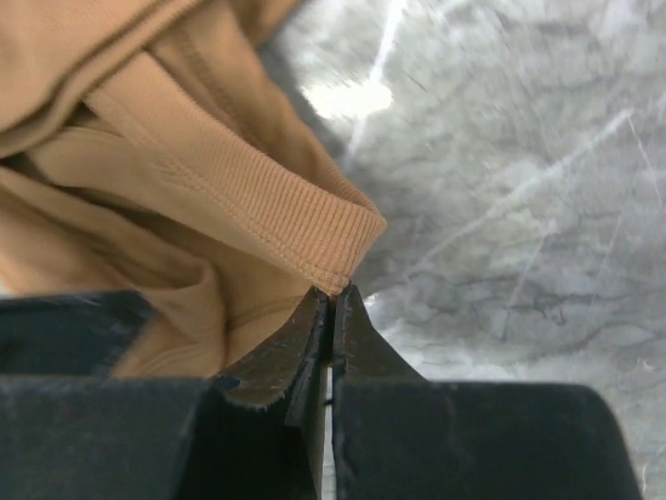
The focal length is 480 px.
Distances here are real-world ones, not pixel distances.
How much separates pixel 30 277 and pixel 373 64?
14.7 cm

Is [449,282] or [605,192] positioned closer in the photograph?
[605,192]

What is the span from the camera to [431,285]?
7.03 inches

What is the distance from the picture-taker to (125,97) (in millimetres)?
148

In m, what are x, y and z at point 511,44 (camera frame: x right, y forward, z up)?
(0.059, 0.153, 0.068)

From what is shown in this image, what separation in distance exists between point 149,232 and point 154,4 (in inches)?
2.95

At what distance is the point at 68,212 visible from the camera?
0.18m

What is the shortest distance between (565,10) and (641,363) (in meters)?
0.12

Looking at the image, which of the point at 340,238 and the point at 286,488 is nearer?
the point at 286,488

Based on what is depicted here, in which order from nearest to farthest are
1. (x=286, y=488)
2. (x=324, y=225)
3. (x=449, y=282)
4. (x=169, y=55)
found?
(x=286, y=488), (x=324, y=225), (x=169, y=55), (x=449, y=282)

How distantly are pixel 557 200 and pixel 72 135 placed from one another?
167 mm

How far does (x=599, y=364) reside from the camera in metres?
0.17

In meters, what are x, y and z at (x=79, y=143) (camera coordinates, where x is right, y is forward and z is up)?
(-0.085, 0.163, 0.036)

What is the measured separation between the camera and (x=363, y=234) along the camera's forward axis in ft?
0.44

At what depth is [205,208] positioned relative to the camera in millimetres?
142

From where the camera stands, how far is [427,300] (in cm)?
18.0

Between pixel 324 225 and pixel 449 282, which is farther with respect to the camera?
pixel 449 282

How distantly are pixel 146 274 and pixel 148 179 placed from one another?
3.9 centimetres

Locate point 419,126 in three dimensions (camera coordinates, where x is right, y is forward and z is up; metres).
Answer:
(0.031, 0.168, 0.044)

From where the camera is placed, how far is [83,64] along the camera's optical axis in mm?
157

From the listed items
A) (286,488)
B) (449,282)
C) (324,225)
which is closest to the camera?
(286,488)

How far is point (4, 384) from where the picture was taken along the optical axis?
0.04 metres
